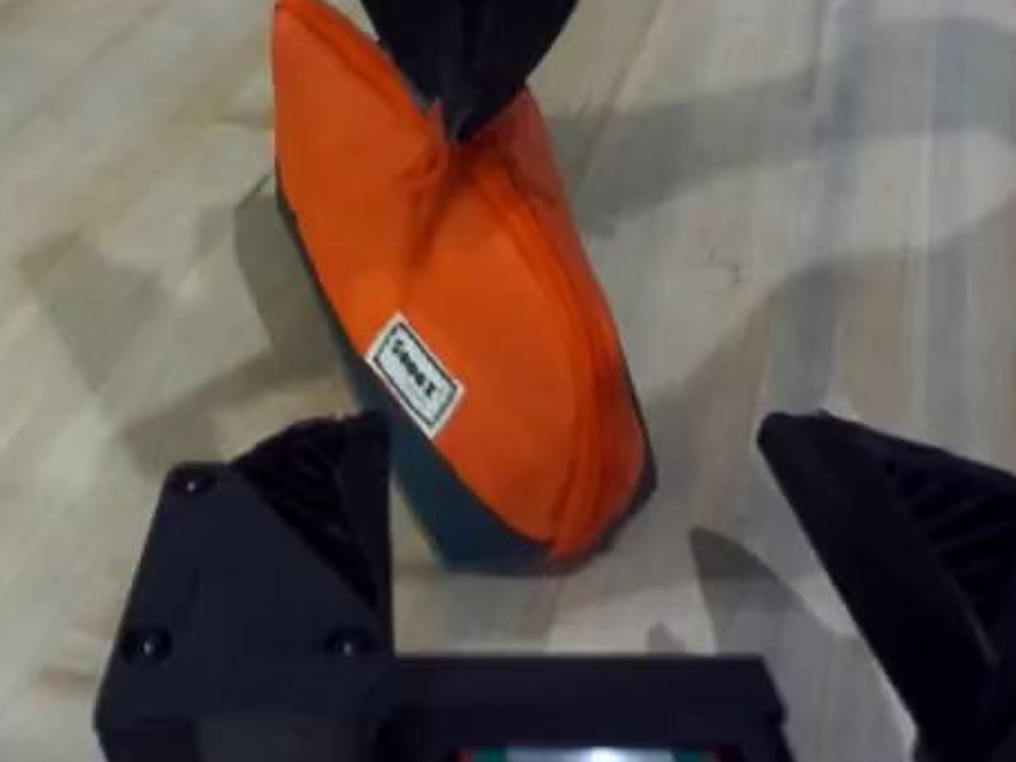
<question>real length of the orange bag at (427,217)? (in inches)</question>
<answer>6.9 in</answer>
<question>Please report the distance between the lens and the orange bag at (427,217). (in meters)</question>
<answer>0.236 m</answer>
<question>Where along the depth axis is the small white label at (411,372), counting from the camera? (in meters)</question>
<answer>0.249 m</answer>
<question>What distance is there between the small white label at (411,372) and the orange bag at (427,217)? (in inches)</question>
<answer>1.8 in</answer>
